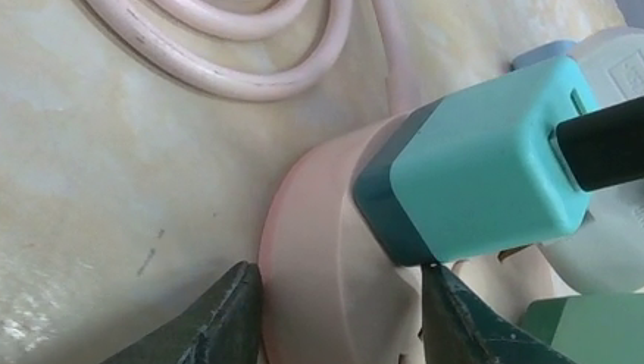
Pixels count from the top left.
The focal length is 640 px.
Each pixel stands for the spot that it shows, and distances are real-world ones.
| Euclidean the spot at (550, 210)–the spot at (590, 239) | 5.1 centimetres |
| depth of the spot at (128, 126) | 14.5 centimetres |
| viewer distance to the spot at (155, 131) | 15.0 centimetres |
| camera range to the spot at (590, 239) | 16.5 centimetres |
